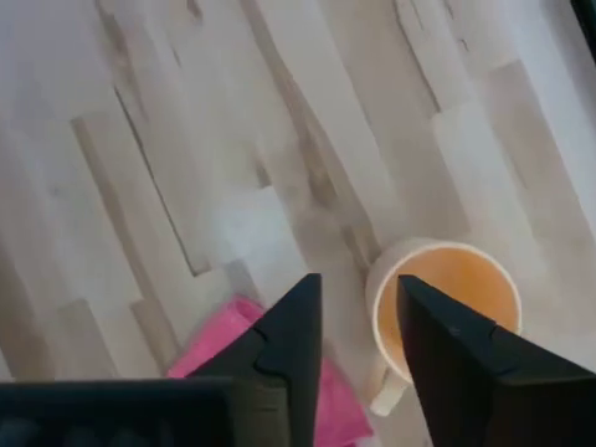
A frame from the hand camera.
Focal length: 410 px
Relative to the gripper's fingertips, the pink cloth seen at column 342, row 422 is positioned 0.1 in left, 7.7 in down and 5.5 in forward.
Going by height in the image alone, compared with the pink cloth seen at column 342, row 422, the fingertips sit higher.
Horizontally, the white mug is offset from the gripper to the right.
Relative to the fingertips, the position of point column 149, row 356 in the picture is lower.
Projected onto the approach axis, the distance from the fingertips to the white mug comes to 4.5 in.
